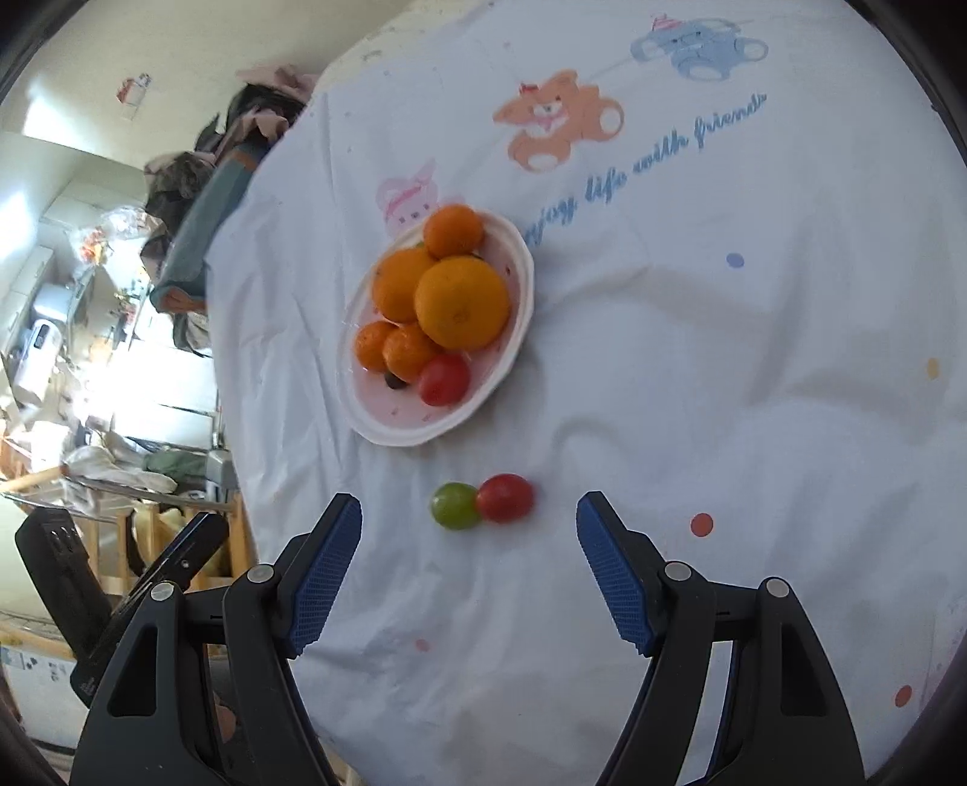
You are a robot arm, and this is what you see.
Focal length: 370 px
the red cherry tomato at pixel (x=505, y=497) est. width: 3 centimetres
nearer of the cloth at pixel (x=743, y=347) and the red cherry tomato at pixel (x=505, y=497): The cloth
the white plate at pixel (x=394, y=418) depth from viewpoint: 29 centimetres
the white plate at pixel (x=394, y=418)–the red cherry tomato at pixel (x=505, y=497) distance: 12 centimetres
